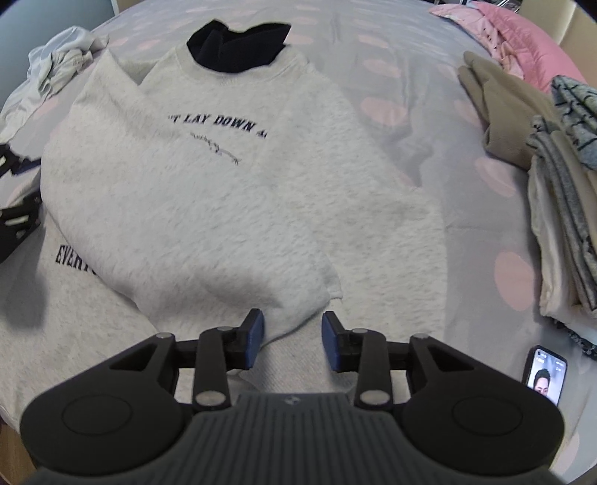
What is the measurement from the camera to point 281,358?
169 mm

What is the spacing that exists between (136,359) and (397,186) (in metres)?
0.231

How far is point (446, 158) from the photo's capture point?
0.993 ft

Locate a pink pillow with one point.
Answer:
[522,33]

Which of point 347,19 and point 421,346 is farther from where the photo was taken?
point 347,19

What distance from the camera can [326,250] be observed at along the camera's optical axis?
211mm

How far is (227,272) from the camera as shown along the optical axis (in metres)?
0.142

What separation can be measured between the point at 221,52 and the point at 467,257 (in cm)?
39.0

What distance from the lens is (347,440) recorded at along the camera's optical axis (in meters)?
0.043

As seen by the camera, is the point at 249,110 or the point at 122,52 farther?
the point at 122,52

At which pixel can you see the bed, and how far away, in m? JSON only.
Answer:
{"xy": [428, 86], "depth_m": 0.386}

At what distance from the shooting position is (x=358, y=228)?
0.714ft

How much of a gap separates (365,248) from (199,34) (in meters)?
0.394

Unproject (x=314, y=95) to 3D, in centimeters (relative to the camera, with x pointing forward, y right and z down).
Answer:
(28.5, 1.8, -17.6)

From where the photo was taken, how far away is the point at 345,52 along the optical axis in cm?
41.7

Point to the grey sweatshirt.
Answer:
(223, 194)

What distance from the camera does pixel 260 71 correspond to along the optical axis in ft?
1.070

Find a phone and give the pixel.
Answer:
(546, 375)

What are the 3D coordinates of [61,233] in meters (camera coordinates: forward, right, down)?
(0.221, -0.255, -0.018)

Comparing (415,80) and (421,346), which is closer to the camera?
(421,346)

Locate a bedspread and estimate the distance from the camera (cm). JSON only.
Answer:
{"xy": [440, 67], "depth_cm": 43.7}

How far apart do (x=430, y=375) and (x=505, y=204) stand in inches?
12.81
